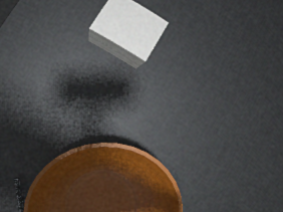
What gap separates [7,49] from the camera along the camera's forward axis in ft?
0.636

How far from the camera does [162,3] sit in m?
0.228

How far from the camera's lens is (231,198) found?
0.247 metres

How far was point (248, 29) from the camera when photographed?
0.252m

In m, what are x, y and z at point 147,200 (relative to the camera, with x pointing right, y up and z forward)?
(0.008, -0.089, 0.212)

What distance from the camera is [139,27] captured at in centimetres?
18.3

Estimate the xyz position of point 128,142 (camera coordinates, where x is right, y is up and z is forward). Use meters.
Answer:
(-0.012, -0.034, 0.219)

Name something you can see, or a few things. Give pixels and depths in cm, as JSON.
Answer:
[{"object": "bolt", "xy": [19, 198], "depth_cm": 18.9}]

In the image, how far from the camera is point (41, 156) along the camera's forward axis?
0.201 metres

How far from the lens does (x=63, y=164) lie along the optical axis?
0.585ft

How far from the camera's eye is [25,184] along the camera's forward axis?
0.645ft
